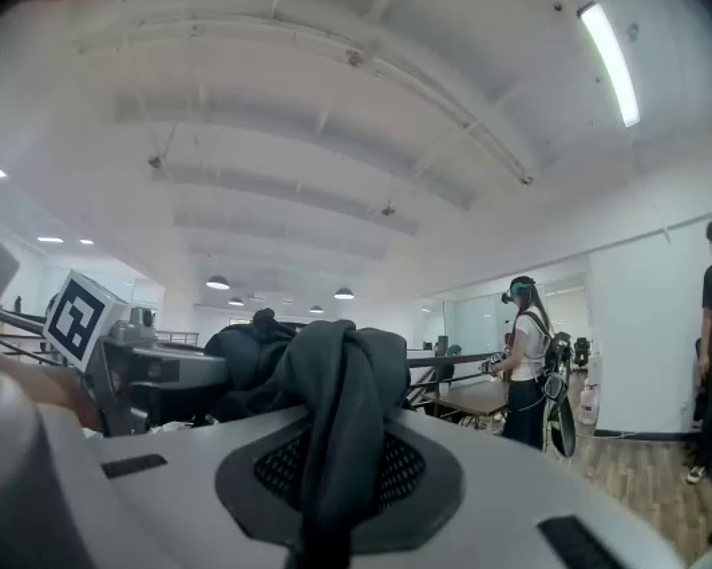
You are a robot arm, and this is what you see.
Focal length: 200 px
What depth would a depth sensor at the camera report for the surface at column 276, row 186? Answer in a sentence. By my estimate, the surface at column 276, row 186 is 3.42 m from the camera.
Distance of the surface at column 367, row 143 from the lens? Answer in a sentence. The depth at the surface at column 367, row 143 is 2.52 m.
Calculate the distance from the surface at column 293, row 121 to the surface at column 260, row 200. Answer in a sentence. A straight line from the surface at column 293, row 121 to the surface at column 260, row 200 would be 1.88 m long.
Say the depth of the surface at column 260, row 200. Answer in a sentence. From the viewpoint of this photo, the surface at column 260, row 200 is 3.65 m away.
